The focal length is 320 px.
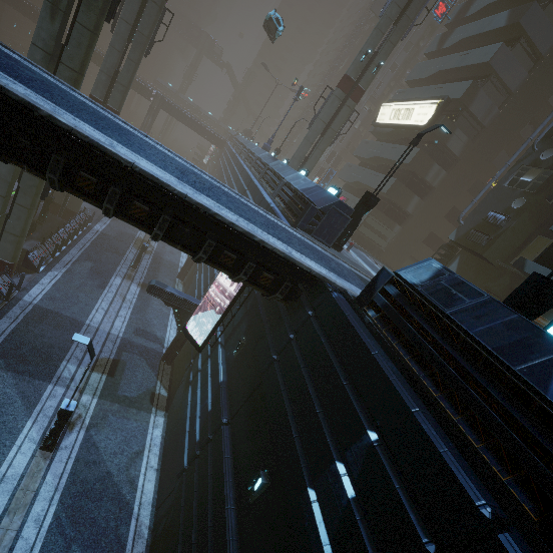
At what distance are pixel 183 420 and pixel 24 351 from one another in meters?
8.71

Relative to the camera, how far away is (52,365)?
15.2 m

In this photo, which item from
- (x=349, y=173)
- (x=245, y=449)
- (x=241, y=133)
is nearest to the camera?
(x=245, y=449)

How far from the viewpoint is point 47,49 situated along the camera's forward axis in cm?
1401

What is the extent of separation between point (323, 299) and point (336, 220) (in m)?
6.33

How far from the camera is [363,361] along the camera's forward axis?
270 inches

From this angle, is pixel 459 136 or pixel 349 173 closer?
pixel 459 136

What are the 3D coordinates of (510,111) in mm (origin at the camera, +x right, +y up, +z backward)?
(20002, 14061, -29527)

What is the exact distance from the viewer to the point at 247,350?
12.3m

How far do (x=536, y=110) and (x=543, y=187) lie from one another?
17.8 metres

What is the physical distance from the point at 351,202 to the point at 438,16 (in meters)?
20.9

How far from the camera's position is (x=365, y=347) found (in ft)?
23.0

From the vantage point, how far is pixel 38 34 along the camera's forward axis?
1377 centimetres

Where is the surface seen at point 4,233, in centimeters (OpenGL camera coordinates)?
(-1476, 229, -1674)

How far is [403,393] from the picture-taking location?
18.9 feet

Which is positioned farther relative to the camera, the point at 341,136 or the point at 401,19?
the point at 341,136

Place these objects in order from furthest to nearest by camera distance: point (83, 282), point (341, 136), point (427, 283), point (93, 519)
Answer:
1. point (341, 136)
2. point (83, 282)
3. point (93, 519)
4. point (427, 283)

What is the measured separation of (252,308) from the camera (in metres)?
13.2

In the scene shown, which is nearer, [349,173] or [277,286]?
[277,286]

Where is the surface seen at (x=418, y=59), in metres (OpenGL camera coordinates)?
(21.91, 33.62, -53.18)

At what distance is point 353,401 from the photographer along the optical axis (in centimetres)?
656

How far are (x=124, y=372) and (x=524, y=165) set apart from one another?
25652 millimetres

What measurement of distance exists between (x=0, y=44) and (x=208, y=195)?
24.5ft
